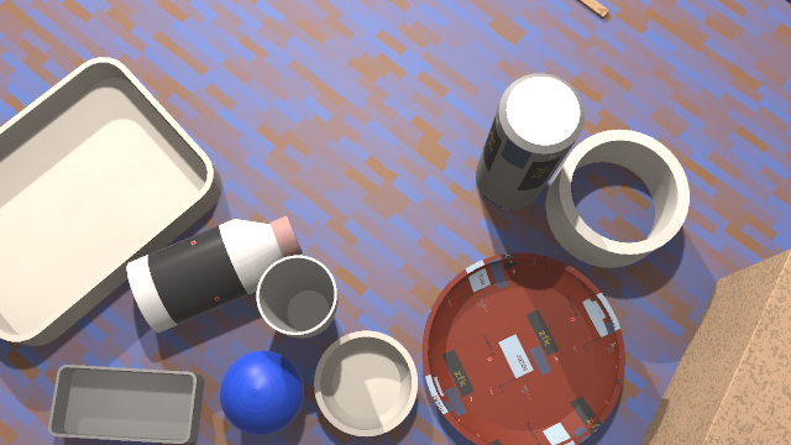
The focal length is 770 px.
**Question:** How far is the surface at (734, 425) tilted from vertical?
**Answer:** 90°

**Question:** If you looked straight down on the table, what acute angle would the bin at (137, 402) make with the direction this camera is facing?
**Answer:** 89°

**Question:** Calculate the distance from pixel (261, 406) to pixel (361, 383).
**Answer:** 84 millimetres

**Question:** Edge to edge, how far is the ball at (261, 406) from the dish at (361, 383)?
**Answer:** 8 millimetres

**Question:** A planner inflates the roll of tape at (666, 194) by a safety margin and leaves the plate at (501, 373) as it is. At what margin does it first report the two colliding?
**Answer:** 13 millimetres

